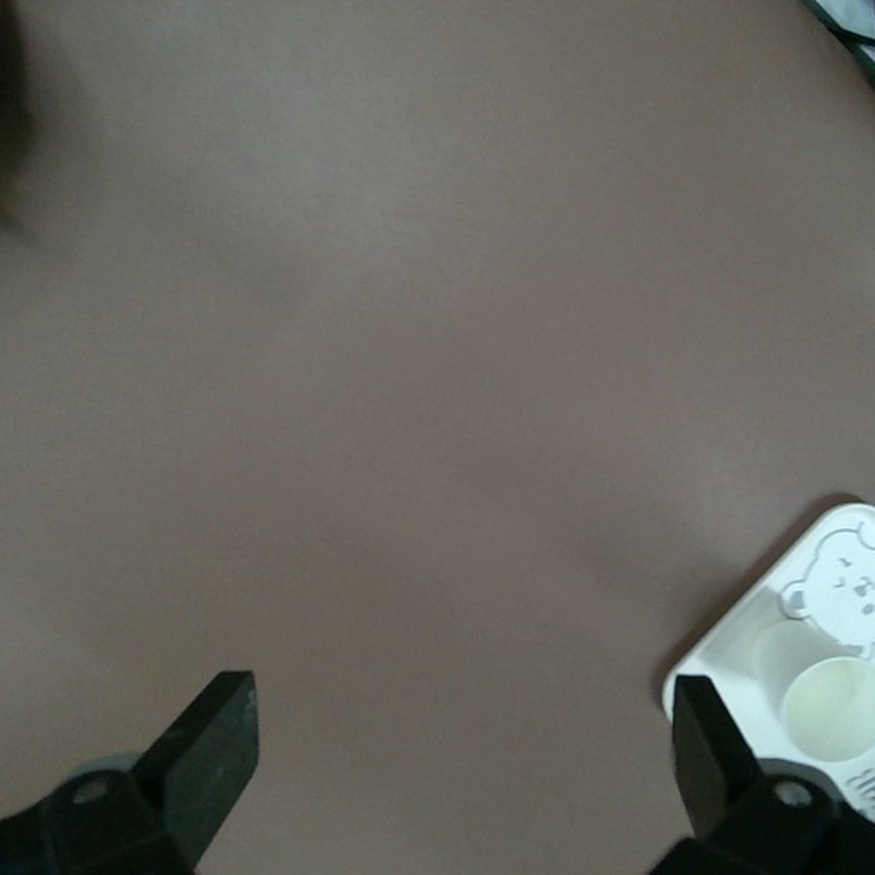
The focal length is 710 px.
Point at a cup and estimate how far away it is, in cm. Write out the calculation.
Pixel: (828, 697)
Endpoints: (788, 736), (843, 652)
Size in pixels = √((843 - 788)² + (736 - 652)²) = 100 px
Real size ≈ 6.5 cm
Depth = focal length × real size / size in pixels = 710 × 6.5 / 100 = 46.1 cm
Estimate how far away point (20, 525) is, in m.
0.501
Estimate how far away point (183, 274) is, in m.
0.477
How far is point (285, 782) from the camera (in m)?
0.540
